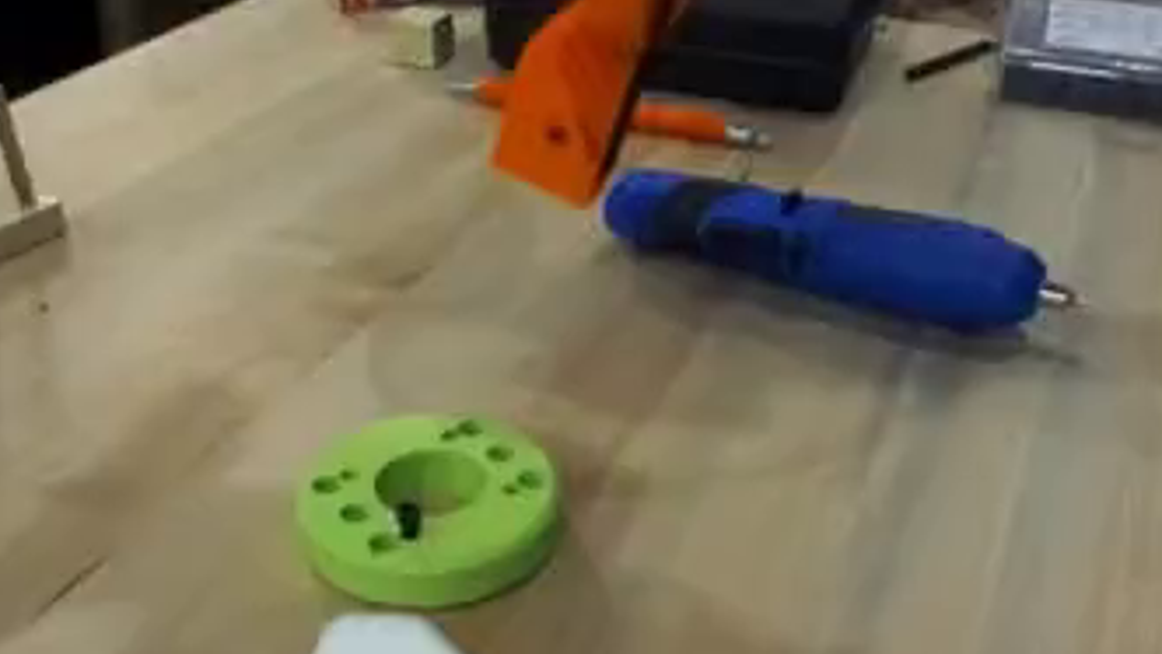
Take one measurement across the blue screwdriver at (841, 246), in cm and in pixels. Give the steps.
Actual size ≈ 4.3 cm
Edge pixels: (830, 299), (850, 204)
Size in pixels = √((850 − 830)² + (299 − 204)²) = 97 px
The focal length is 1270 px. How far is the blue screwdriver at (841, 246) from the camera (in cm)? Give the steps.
Distance = focal length × actual size ÷ size in pixels = 1270 × 4.3 ÷ 97 = 56.3 cm
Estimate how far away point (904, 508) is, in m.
0.467
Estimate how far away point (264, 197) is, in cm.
65.7
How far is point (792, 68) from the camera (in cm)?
76.6
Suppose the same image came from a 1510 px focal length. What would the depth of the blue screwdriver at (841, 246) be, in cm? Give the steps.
Distance = focal length × actual size ÷ size in pixels = 1510 × 4.3 ÷ 97 = 66.9 cm
